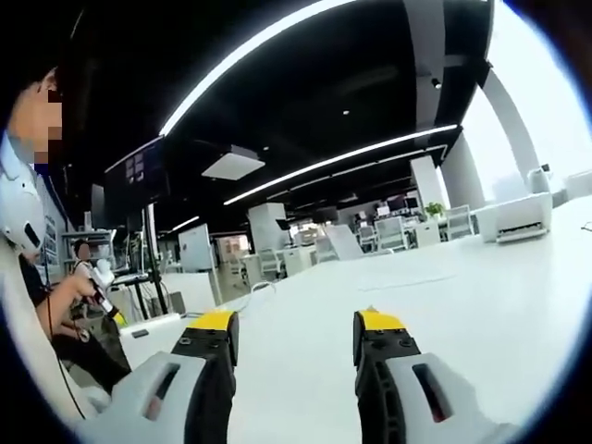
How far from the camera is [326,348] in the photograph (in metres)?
0.271

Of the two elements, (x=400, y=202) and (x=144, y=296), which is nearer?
(x=144, y=296)

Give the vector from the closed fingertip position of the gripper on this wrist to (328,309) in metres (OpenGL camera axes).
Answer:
(0.071, -0.155, -0.321)

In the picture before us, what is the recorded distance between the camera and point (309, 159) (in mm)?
4435

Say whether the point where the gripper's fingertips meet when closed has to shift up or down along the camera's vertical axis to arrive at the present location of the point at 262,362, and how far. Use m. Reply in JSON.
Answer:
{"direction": "down", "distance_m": 0.166}

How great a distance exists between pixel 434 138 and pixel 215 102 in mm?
4910

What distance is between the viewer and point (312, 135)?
11.293 ft

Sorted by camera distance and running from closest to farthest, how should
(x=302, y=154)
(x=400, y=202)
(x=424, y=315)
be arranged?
(x=424, y=315) → (x=302, y=154) → (x=400, y=202)

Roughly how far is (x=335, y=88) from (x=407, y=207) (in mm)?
3848

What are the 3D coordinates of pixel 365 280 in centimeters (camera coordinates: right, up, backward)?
(24.4, -19.4, -62.7)

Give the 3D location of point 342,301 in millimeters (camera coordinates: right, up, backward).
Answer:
(128, -206, -490)

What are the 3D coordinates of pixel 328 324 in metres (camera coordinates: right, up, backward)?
(0.069, -0.206, -0.364)

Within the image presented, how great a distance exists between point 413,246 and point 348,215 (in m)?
2.509

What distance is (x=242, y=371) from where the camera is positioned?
0.753 ft

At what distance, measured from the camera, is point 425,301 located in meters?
0.328

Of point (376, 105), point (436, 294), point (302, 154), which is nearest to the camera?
point (436, 294)

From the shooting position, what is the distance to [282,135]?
3.270m

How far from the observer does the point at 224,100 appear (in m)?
2.061

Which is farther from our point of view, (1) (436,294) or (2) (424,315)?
(1) (436,294)

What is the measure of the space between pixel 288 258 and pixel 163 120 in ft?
10.894

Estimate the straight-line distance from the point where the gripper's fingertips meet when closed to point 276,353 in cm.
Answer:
22.7

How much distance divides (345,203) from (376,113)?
270.9 centimetres

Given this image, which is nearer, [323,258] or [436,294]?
[436,294]

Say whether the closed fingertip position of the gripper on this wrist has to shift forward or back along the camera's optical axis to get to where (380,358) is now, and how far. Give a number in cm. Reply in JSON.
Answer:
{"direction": "back", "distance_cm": 7.3}

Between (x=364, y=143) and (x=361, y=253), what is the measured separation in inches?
128.72

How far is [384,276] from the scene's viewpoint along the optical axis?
0.617 meters

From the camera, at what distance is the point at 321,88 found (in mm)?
2190
